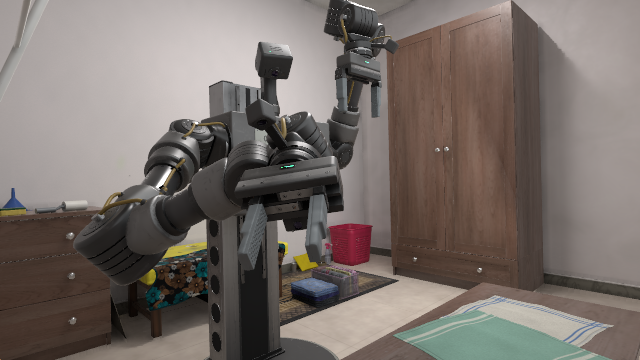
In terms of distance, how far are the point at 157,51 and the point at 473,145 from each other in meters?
2.34

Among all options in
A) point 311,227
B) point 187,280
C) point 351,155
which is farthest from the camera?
point 187,280

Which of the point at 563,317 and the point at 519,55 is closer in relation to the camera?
the point at 563,317

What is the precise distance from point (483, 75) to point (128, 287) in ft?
9.08

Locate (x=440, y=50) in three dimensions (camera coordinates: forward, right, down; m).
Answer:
(2.684, 0.917, -0.985)

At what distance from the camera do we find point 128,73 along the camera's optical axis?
7.724ft

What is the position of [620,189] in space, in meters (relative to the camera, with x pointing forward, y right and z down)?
(2.396, 2.041, 0.065)

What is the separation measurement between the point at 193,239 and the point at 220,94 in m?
1.82

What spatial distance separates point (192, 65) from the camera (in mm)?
2659

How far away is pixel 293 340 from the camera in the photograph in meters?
1.31

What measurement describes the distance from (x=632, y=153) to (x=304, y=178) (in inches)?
113.74

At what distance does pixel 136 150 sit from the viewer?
2.38 meters

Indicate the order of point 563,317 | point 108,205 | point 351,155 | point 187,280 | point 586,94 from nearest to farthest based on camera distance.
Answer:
point 108,205 → point 563,317 → point 351,155 → point 187,280 → point 586,94

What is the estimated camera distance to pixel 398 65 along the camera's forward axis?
2.97 m

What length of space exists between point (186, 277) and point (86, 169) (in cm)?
94.8

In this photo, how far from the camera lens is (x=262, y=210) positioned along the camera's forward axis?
14.37 inches

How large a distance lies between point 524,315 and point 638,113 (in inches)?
90.04

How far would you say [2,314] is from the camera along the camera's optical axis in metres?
1.57

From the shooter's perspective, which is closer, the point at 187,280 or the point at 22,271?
the point at 22,271

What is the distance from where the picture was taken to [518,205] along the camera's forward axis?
92.63 inches

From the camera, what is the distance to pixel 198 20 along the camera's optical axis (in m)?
2.70

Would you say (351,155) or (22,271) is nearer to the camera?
(351,155)

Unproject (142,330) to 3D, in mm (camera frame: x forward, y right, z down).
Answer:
(2043, -1028, 872)
